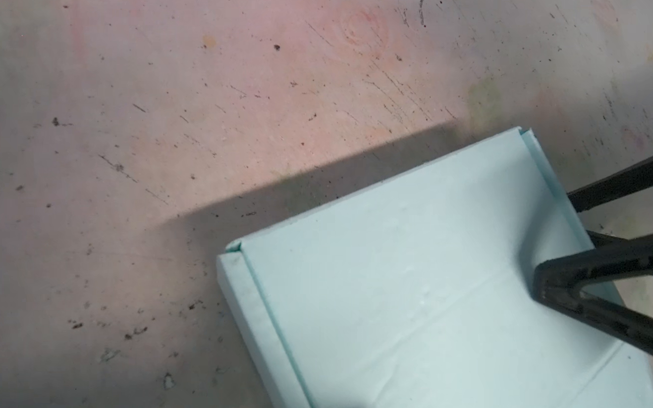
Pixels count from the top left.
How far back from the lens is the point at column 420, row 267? 117 millimeters.
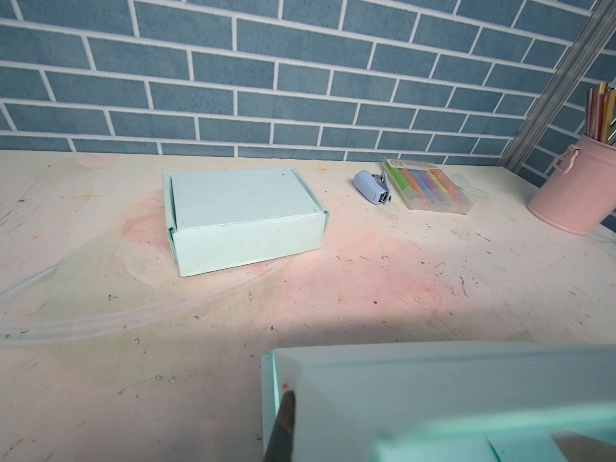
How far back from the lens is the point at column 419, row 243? 339 millimeters.
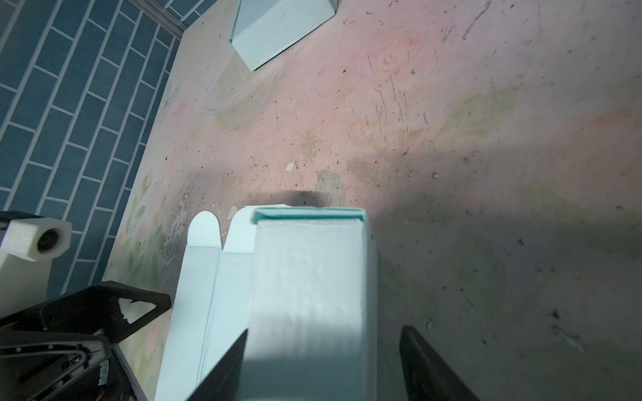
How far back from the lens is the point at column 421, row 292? 143 millimeters.
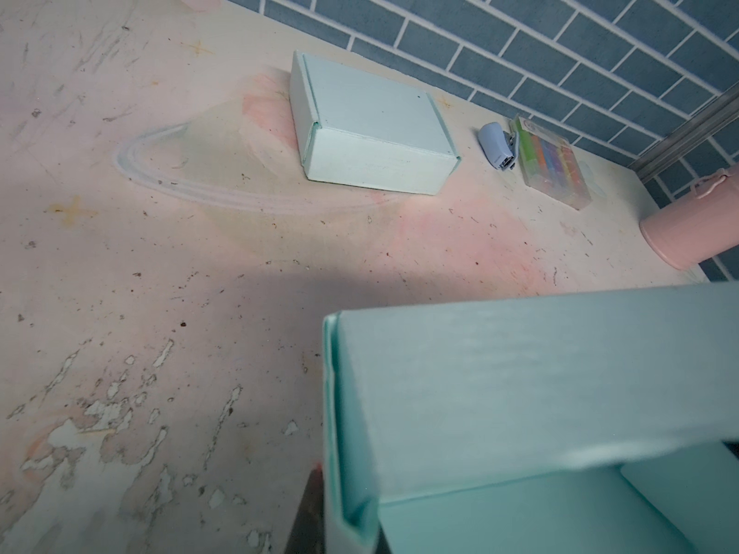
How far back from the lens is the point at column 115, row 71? 252 millimeters.
